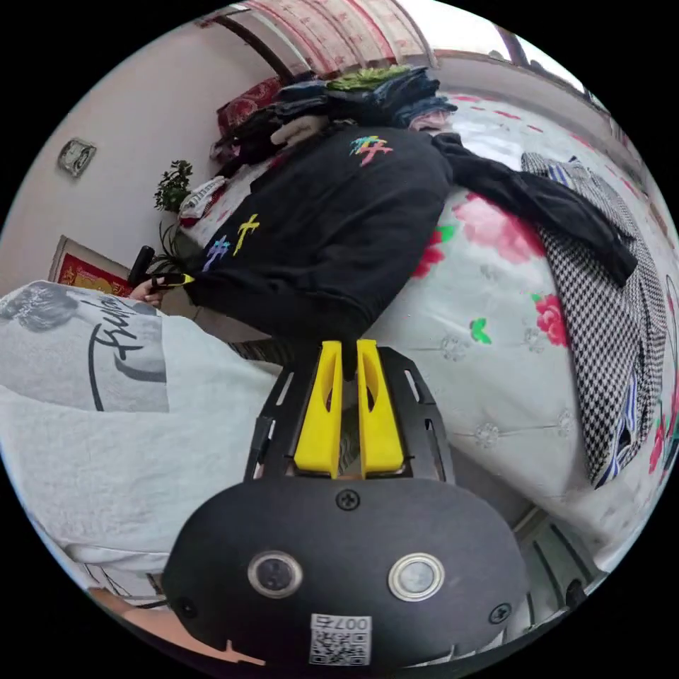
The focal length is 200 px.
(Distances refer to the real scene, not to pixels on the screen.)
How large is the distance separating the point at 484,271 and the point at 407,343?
0.192 metres

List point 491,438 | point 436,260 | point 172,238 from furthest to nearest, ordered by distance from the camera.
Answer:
point 172,238 → point 436,260 → point 491,438

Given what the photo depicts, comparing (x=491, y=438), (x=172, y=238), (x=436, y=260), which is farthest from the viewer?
(x=172, y=238)

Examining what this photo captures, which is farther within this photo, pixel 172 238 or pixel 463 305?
pixel 172 238

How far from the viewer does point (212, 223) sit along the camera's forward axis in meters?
0.876

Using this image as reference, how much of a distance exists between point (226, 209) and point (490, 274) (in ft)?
4.003

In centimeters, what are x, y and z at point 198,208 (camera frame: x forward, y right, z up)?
(98.3, -95.9, 95.0)

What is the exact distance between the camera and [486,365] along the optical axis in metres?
0.236

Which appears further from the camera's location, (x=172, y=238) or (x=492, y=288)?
(x=172, y=238)

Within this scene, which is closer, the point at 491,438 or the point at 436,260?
the point at 491,438

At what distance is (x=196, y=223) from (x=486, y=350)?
1727mm

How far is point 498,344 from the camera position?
23.5 cm

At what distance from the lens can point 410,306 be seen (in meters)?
0.306

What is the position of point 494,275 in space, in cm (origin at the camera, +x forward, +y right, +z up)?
(26.2, 26.7, 11.8)

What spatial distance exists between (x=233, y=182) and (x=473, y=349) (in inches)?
69.22

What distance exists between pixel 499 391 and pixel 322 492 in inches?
11.41

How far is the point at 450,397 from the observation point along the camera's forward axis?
0.249 m

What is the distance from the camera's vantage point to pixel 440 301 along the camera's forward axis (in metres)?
0.288

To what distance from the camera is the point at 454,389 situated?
0.813 ft

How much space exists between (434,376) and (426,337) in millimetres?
60

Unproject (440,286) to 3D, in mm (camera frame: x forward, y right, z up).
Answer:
(296, 173, 97)

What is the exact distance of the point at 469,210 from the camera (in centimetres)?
30.9

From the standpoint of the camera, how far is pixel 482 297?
0.263 metres
